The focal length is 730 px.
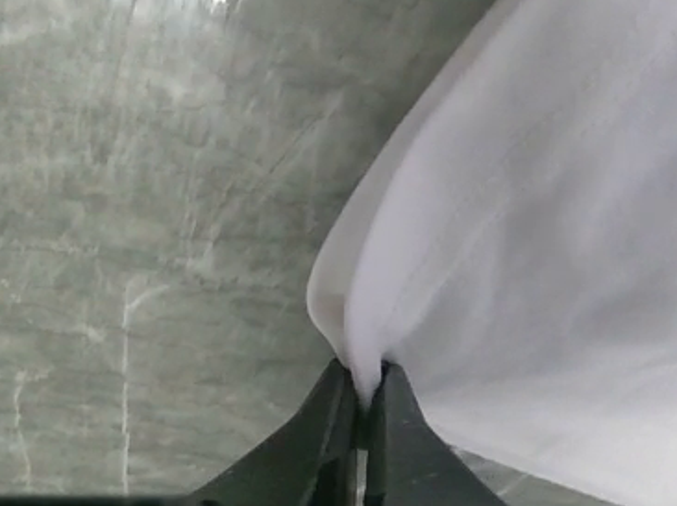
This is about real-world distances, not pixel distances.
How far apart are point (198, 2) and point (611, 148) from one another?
6.8 cm

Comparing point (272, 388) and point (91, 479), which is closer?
point (272, 388)

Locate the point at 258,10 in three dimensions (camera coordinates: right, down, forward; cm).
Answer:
(-1.1, -3.5, 10.7)

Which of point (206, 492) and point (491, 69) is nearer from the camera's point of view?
point (206, 492)

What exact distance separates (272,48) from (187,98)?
16mm

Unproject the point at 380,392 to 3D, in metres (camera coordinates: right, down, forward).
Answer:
(0.007, 0.024, 0.122)

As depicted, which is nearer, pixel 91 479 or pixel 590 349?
pixel 590 349

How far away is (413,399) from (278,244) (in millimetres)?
37

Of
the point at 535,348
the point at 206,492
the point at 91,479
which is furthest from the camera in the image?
the point at 91,479

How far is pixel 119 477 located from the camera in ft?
0.58

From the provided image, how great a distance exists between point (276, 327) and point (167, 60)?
0.185 feet

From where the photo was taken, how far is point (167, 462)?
173 millimetres

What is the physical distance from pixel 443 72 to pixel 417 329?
0.05 m

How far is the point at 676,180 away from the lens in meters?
0.12

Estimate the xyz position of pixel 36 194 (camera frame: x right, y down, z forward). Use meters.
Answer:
(-0.051, -0.010, 0.128)

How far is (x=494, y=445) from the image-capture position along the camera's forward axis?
16.5 cm

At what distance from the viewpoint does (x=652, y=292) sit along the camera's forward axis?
0.14m

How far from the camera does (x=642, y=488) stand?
17.5 centimetres

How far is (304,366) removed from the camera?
15.2cm

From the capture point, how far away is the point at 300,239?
131 millimetres

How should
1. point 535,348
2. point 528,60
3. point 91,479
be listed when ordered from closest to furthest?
point 528,60 → point 535,348 → point 91,479

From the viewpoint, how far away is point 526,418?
0.522ft

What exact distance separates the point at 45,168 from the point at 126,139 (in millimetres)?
16
